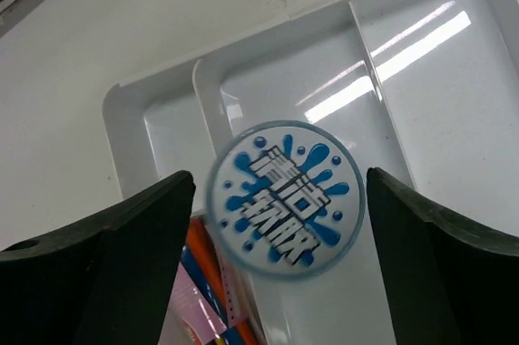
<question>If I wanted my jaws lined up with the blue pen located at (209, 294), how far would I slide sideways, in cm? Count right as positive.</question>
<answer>-4.2</answer>
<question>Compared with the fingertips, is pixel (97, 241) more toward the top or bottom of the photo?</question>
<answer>bottom</answer>
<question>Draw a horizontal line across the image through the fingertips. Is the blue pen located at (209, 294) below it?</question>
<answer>yes</answer>
